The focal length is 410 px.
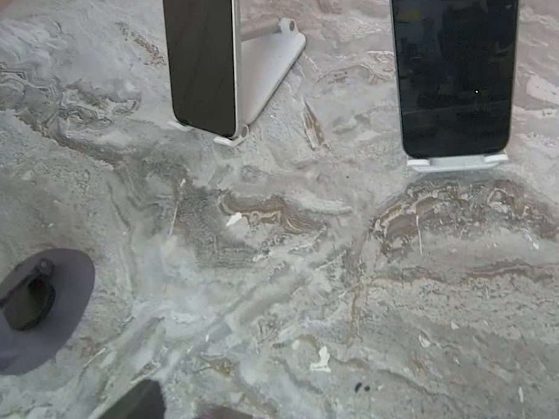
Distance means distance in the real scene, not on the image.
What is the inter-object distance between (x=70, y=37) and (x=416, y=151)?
45.2 centimetres

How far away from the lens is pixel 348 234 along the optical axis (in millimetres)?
282

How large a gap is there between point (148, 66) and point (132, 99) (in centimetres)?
4.3

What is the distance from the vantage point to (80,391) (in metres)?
0.30

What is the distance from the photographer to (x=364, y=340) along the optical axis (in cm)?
24.6

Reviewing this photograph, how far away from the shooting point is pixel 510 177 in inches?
10.14

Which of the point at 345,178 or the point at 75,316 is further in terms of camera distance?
the point at 75,316

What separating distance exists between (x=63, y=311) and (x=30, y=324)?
21 mm

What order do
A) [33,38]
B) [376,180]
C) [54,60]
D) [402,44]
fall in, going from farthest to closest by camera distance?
[33,38] > [54,60] > [376,180] > [402,44]

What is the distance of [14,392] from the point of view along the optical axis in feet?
1.02

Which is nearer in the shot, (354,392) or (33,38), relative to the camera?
(354,392)

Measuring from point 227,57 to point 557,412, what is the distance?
0.968 feet

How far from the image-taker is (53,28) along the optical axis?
553mm

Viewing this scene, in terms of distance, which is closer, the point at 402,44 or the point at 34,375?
the point at 402,44

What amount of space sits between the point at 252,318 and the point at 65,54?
0.40 meters

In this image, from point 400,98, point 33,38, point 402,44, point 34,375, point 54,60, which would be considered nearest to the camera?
point 402,44

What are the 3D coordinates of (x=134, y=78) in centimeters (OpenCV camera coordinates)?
(-14.2, -12.8, 44.8)

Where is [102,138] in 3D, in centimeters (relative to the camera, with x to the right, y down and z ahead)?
(-15.6, -6.4, 41.5)

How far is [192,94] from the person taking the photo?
34.9 centimetres

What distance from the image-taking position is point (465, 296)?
23.5cm

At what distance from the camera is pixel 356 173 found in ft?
0.99

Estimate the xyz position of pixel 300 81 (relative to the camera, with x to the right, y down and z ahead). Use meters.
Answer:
(0.021, -0.110, 0.369)

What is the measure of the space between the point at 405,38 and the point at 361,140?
0.333ft
